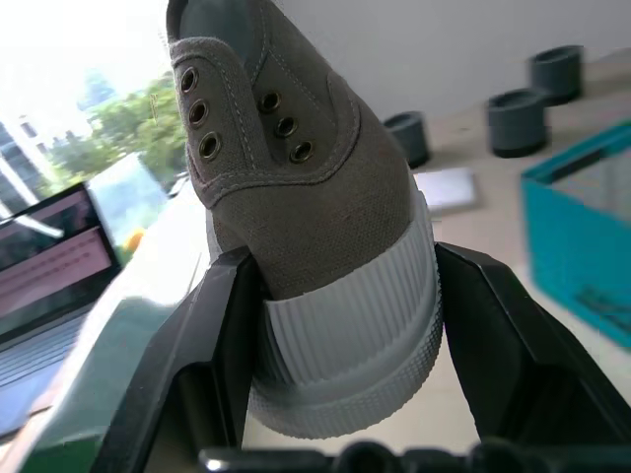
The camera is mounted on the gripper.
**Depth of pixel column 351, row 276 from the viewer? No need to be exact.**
0.08 metres

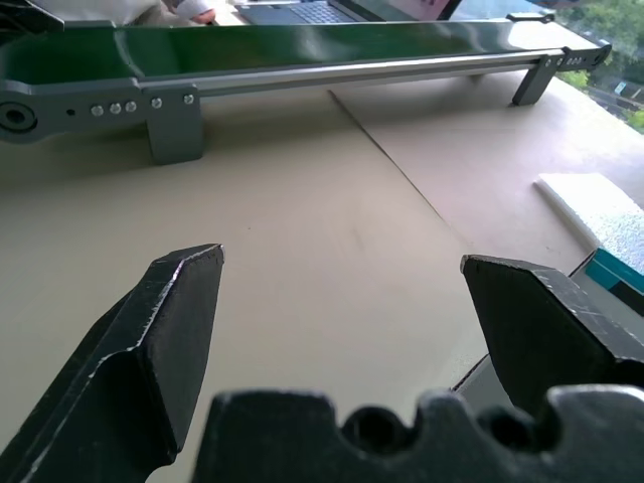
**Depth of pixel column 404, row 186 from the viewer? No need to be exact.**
0.38 metres

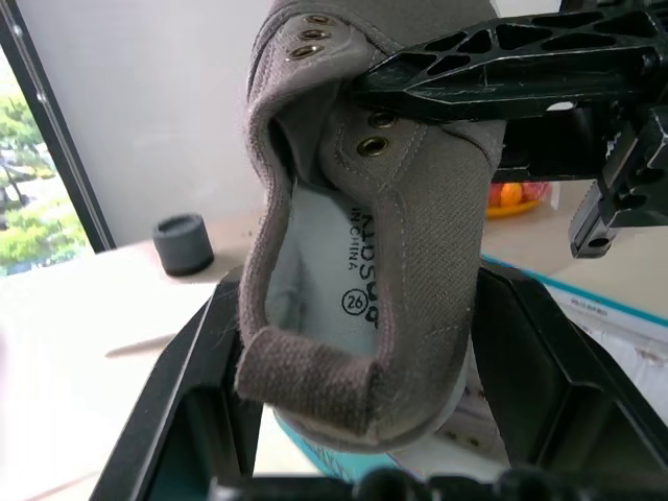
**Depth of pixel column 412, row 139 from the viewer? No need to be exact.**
0.08 metres

